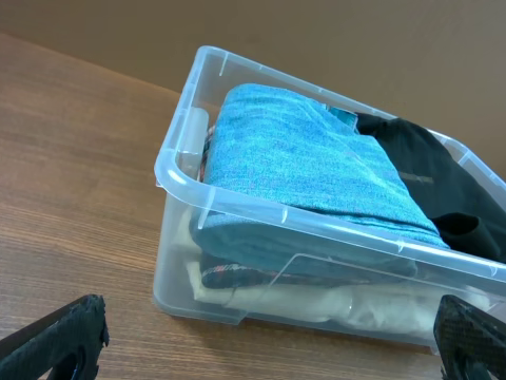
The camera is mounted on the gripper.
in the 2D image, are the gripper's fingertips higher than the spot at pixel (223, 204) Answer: No.
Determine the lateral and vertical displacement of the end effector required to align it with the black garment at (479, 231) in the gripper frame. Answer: Go 159 millimeters right and 71 millimeters down.
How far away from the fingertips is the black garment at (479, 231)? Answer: 231 millimeters, roughly.
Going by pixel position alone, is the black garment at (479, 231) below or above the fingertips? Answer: The black garment at (479, 231) appears above the fingertips in the picture.
